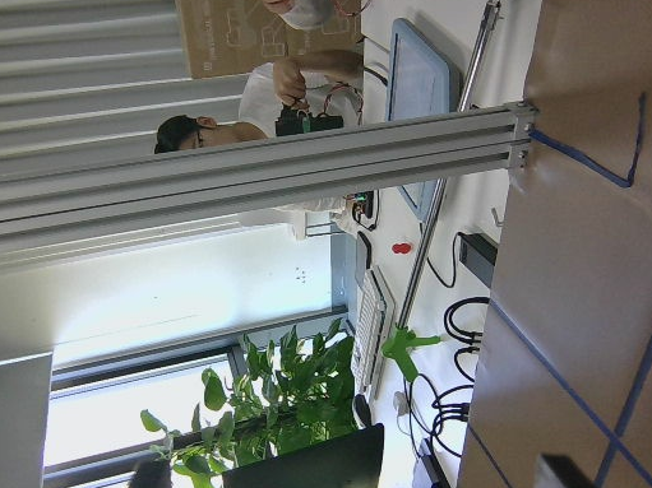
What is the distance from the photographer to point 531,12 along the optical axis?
71.7 centimetres

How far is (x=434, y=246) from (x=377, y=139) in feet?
1.798

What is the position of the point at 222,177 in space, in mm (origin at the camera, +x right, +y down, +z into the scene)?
(-95, -61, 541)

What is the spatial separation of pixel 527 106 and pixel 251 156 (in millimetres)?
287

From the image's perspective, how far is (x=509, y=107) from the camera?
61.6 cm

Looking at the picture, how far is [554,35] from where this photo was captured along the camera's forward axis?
0.574m

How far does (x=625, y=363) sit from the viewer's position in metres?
0.559

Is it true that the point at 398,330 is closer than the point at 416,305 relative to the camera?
Yes

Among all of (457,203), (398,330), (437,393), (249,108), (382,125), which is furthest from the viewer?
(249,108)

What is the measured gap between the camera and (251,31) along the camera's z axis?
286.8 centimetres

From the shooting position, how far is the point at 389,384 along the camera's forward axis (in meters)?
1.481

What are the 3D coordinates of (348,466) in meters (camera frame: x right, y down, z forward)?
(0.044, 0.434, 1.147)

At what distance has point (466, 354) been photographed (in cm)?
97.6

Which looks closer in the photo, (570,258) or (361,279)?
(570,258)

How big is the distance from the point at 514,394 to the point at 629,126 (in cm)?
38.6

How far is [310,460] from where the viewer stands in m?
1.091

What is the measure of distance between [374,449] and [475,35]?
764 millimetres

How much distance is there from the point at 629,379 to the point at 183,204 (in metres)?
0.445

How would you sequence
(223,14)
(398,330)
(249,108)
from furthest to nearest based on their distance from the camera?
(223,14) > (249,108) > (398,330)

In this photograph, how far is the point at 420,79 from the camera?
0.952 metres

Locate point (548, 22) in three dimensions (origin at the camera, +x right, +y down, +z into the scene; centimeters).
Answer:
(21.2, -21.2, 57.9)

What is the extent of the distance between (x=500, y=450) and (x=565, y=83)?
1.653 ft

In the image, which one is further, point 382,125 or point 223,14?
point 223,14
